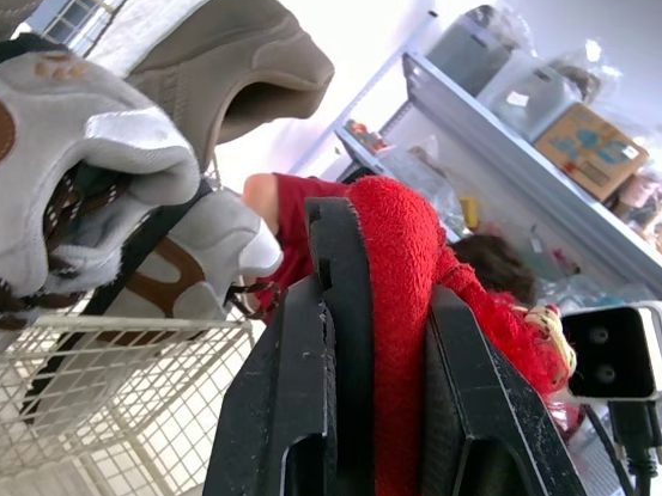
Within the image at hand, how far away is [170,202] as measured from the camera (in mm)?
164

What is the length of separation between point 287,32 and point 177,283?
0.437 ft

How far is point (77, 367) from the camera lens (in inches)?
8.84

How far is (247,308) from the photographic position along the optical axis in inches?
10.50

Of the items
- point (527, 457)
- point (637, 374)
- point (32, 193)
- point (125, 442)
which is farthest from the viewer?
point (125, 442)

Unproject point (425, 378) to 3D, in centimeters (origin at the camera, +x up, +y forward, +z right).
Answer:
(-2.1, 7.6, 1.5)

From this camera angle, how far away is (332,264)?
0.278 ft

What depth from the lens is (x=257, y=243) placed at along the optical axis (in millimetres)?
234

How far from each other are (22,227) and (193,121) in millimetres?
114

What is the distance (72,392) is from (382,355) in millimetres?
222

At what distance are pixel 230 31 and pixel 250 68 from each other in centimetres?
2.4

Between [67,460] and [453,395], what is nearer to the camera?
[453,395]

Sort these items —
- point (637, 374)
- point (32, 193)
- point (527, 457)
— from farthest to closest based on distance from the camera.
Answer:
point (637, 374) > point (32, 193) > point (527, 457)

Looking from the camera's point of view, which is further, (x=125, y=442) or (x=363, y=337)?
(x=125, y=442)

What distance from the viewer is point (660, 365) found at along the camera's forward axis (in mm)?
202

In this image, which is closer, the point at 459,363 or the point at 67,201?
the point at 459,363

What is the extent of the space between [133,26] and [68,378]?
180 mm

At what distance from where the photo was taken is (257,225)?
0.23 metres

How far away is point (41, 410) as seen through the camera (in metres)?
0.23

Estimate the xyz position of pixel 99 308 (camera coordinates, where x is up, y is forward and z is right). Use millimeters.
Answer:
(-31, 235, -117)

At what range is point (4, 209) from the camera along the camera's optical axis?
0.404 feet

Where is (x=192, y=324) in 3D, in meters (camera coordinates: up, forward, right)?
(-0.037, 0.228, -0.067)
